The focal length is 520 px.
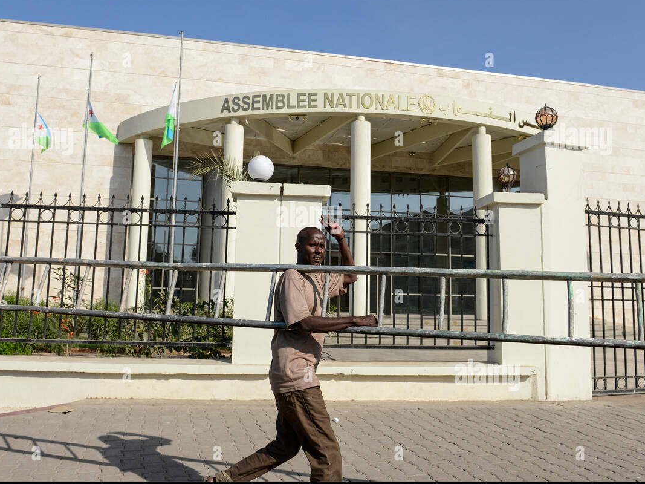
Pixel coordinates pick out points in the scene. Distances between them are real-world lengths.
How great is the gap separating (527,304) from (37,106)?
15321 mm

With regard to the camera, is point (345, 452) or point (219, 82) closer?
point (345, 452)

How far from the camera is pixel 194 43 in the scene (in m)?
17.2

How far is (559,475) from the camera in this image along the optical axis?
3997mm

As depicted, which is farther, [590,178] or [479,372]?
[590,178]

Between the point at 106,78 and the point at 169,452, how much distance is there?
49.3 feet

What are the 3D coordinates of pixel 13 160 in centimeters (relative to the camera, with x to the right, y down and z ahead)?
(-930, -245, 1555)

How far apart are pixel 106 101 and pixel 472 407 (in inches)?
576

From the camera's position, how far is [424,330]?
3.02 m

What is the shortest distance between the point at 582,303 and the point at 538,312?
63 centimetres

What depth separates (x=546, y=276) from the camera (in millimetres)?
2731

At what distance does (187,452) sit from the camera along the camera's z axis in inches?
172

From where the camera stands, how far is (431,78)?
60.7ft

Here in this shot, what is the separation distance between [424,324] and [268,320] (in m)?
11.5

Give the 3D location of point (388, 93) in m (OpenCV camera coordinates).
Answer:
(1.79, -4.03, 14.32)

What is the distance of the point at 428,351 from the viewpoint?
8612mm

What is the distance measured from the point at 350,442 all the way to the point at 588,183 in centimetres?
1747

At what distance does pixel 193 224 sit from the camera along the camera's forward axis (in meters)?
6.62

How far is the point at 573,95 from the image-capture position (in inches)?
770

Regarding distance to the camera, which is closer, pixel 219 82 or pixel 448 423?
pixel 448 423

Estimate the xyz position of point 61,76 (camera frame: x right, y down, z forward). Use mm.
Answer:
(-8120, -5150, 16148)

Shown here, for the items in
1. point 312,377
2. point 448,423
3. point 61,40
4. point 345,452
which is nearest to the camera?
point 312,377

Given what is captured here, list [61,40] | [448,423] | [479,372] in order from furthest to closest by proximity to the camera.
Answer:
[61,40] > [479,372] > [448,423]
